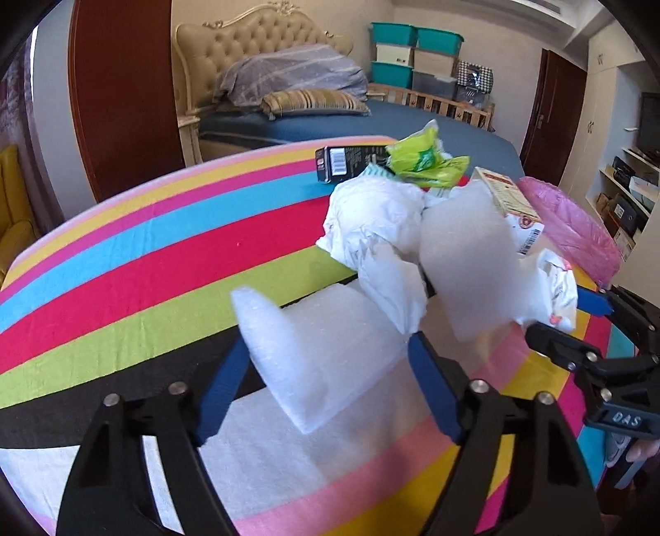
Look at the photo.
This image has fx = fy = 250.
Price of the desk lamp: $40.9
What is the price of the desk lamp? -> The desk lamp is priced at $40.9.
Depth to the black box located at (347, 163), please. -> Roughly 25.1 centimeters.
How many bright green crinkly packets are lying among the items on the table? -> Just one
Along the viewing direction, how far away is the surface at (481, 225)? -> It's 11.9 centimeters away.
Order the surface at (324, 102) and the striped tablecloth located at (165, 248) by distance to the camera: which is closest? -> It looks like the striped tablecloth located at (165, 248) is nearer.
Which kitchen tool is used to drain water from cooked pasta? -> A colander
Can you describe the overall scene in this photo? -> White packing material, crumpled white plastic and a few small packages sit on a table covered with a brightly coloured cloth, with dark gripper arms in front. Behind it is a bedroom with a tufted cream headboard, a bed with blue bedding, and stacked storage boxes.
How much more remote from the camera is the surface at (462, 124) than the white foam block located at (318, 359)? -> The gap is 144.6 centimeters.
